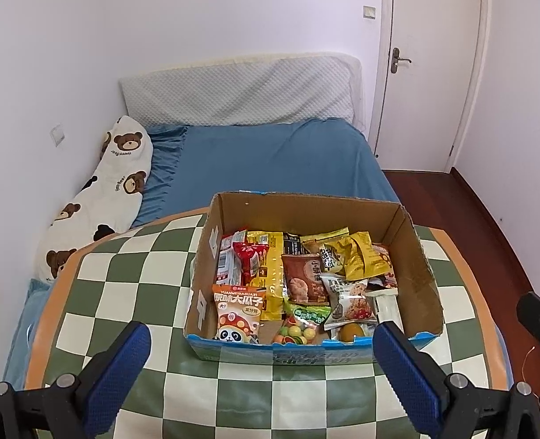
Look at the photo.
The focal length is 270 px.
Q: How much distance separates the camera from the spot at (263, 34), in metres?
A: That's 1.358m.
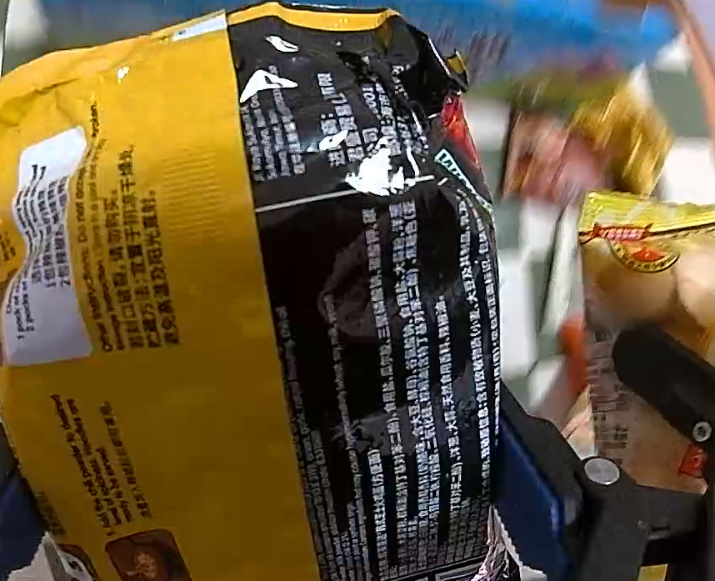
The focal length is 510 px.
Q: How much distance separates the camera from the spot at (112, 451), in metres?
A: That's 0.073m.
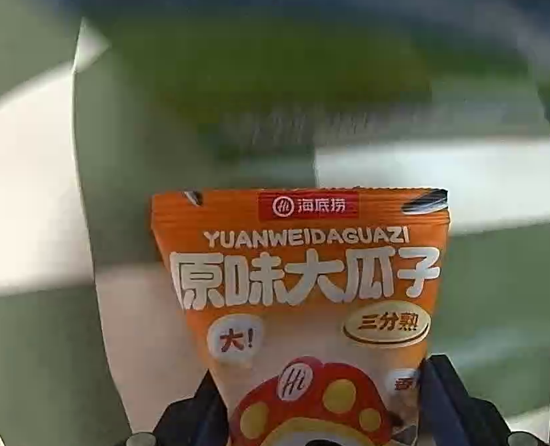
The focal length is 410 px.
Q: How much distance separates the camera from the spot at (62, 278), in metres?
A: That's 0.125m.
